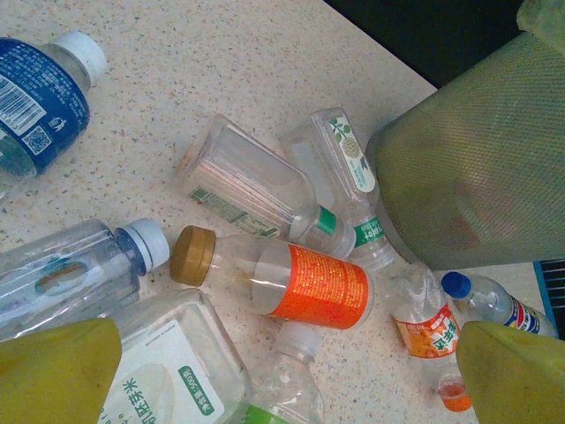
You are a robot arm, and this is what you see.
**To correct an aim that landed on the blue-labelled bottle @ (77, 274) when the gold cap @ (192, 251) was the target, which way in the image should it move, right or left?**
right

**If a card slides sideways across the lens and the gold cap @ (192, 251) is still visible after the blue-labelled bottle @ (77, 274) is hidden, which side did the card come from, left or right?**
left

